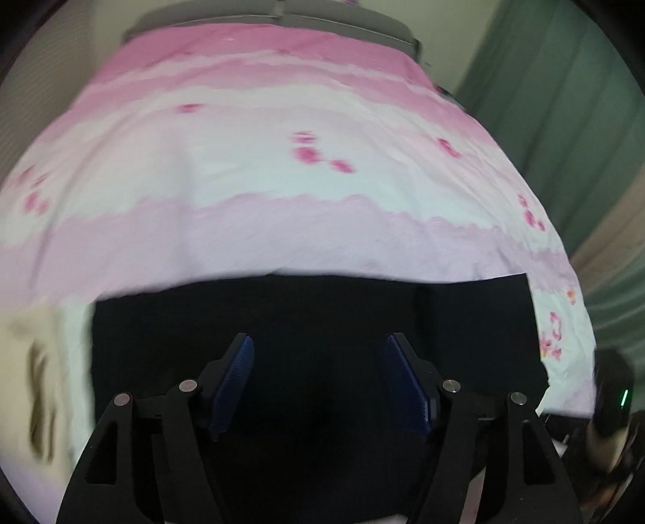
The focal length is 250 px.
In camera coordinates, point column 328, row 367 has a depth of 21.4 centimeters.
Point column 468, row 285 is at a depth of 30.4 centimeters.
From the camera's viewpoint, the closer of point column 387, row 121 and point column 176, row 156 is point column 176, row 156.
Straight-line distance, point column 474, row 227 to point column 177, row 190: 45.5 centimeters.
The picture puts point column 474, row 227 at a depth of 36.3 centimeters.
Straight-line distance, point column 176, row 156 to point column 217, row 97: 21.3 centimeters.
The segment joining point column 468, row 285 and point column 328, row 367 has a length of 22.9 centimeters.
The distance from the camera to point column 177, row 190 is 26.3 centimeters.
